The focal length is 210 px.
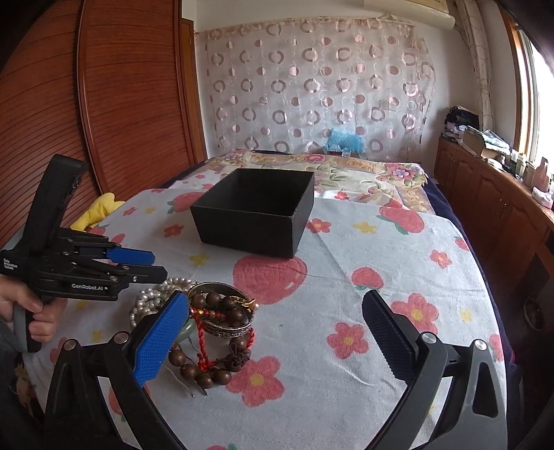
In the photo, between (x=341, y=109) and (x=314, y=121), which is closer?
(x=341, y=109)

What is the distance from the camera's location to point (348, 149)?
1713 millimetres

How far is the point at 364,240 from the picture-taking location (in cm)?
25.5

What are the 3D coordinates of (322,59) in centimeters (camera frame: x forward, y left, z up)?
(142.2, -42.6, 158.0)

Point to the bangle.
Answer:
(225, 327)

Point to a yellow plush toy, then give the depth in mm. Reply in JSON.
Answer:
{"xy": [99, 203], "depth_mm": 515}

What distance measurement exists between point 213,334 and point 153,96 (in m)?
1.265

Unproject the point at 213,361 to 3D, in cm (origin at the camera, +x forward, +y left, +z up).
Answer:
(14.0, 4.8, -10.0)

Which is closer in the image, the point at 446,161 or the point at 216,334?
the point at 216,334

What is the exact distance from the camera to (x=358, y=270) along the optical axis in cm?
21.7

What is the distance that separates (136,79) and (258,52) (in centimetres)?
135.7

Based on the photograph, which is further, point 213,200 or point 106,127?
point 106,127

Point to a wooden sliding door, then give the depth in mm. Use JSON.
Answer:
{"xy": [121, 103], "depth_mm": 674}

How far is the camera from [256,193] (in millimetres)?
334

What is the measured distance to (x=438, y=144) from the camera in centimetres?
151.0

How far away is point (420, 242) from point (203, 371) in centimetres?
29.1

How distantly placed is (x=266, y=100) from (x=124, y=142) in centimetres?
148.2

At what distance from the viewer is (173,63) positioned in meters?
0.887

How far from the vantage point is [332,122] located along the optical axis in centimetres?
179.1

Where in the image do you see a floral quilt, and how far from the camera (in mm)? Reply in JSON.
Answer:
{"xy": [345, 172], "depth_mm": 1146}

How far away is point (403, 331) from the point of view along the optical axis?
66mm
